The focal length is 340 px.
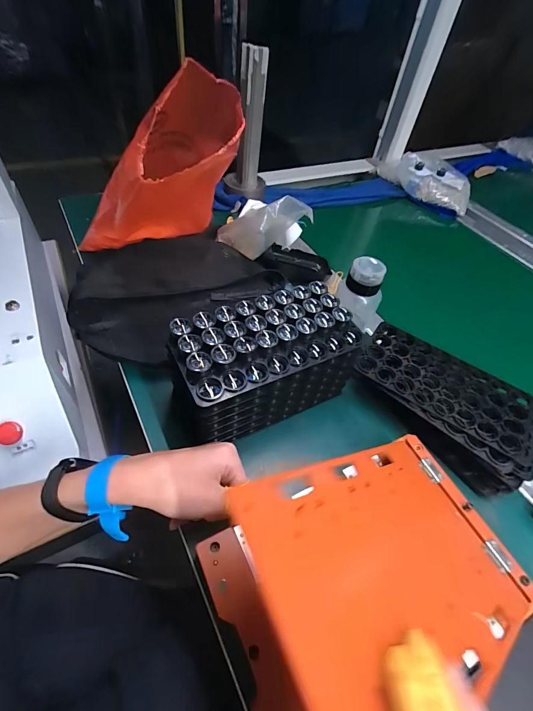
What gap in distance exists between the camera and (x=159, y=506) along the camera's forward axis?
279mm

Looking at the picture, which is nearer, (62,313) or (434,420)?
(434,420)

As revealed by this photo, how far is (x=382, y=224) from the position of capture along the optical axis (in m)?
0.885

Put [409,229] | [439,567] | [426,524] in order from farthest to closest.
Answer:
[409,229] → [426,524] → [439,567]

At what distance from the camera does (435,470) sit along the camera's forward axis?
34.6 cm

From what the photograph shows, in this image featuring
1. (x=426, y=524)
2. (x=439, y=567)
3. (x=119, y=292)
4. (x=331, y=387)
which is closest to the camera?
(x=439, y=567)

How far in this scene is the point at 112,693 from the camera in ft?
1.123

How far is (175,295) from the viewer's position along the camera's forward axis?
19.06 inches

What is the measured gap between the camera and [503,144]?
3.482 feet

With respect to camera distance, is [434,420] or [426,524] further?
[434,420]

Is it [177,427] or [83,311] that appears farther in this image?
[83,311]

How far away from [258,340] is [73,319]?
0.938 feet

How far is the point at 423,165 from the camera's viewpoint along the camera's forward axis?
2.779 ft

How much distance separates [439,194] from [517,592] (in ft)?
2.578

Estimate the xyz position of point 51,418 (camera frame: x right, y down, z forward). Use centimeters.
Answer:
(-29.2, 8.5, 46.0)

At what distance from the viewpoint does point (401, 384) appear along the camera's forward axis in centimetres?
39.5

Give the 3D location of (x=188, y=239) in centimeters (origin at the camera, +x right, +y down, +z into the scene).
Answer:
(-12.1, -18.0, 52.5)

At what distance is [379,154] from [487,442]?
929 millimetres

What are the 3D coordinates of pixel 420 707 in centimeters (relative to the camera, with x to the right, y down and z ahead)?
(7.3, 16.6, 16.0)

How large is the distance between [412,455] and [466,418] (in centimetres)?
8.0

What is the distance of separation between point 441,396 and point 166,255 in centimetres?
41.8

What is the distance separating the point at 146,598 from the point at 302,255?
561 mm

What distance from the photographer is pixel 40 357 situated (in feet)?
1.510
